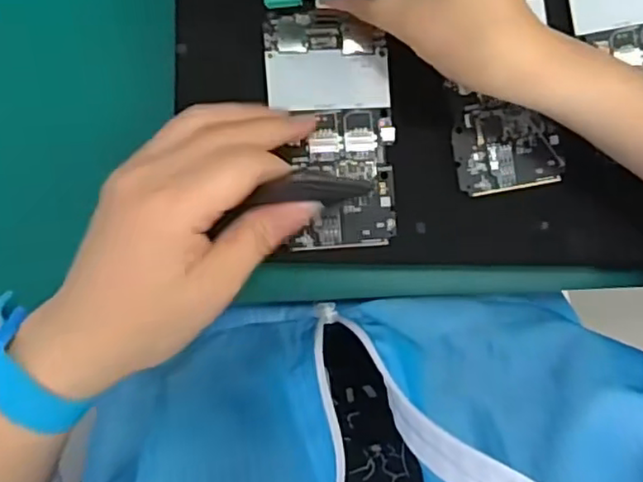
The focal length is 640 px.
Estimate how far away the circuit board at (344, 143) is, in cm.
35.9
